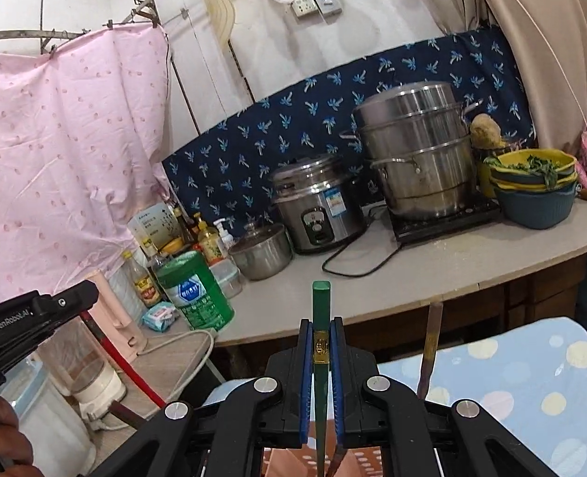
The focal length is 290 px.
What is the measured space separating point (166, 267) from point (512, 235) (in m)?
0.811

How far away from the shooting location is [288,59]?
0.979 m

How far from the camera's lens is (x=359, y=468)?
222 millimetres

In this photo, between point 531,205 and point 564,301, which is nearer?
point 531,205

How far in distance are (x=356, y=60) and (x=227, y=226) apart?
0.821 m

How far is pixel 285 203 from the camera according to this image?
2.658 feet

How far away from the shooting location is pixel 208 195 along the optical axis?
118.3cm

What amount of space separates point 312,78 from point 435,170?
0.567m

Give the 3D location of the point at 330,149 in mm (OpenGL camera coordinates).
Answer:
(126, 313, -977)

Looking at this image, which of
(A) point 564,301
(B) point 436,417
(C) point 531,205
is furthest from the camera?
(A) point 564,301

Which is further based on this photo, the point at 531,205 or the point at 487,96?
the point at 487,96

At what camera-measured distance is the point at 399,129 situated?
0.572 meters

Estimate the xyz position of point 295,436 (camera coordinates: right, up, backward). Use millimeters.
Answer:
(-1, -48, -58)

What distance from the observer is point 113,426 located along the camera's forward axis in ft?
1.266

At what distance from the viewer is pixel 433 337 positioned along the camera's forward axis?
0.518ft

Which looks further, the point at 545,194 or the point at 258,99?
the point at 258,99

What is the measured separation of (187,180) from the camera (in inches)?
45.80

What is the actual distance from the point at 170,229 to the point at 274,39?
0.879 m

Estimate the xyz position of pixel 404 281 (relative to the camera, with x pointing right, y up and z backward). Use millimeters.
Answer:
(221, -85, -541)

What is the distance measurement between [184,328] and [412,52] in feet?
3.690

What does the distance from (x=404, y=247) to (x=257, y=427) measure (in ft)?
2.202

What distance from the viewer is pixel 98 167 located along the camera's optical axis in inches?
33.14

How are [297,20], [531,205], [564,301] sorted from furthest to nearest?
1. [297,20]
2. [564,301]
3. [531,205]
